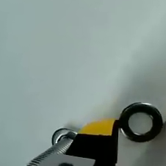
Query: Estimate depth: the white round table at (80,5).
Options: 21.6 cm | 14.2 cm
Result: 14.2 cm
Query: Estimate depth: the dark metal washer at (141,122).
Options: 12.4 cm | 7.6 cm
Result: 12.4 cm
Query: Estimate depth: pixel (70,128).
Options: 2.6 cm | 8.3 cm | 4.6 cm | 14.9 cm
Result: 14.9 cm
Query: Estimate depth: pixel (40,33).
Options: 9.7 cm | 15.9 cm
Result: 15.9 cm
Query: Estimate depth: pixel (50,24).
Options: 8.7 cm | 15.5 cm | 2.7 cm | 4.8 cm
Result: 15.5 cm
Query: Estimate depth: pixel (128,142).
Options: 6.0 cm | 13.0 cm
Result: 13.0 cm
